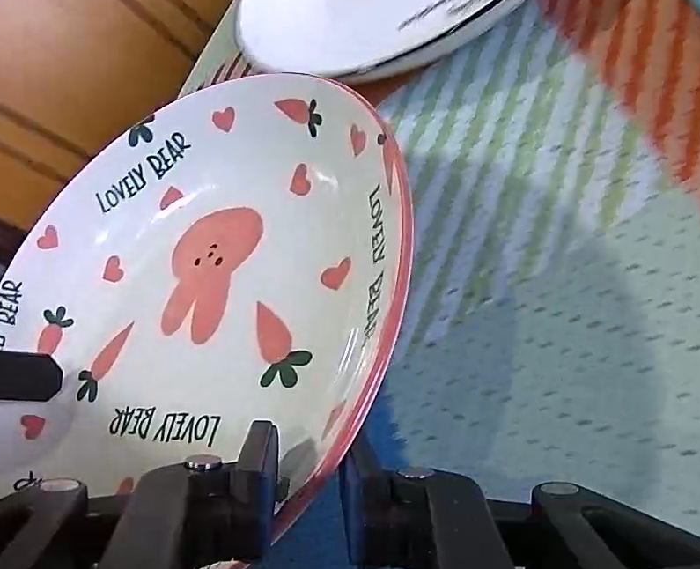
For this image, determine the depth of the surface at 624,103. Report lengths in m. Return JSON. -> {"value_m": 0.213}
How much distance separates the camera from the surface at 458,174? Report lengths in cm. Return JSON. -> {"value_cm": 24.3}
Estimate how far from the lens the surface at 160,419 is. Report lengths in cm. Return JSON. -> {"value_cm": 19.0}
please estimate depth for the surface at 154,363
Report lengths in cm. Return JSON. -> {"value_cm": 20.4}
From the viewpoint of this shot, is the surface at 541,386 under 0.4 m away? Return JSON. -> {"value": true}
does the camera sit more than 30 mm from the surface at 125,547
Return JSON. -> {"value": true}
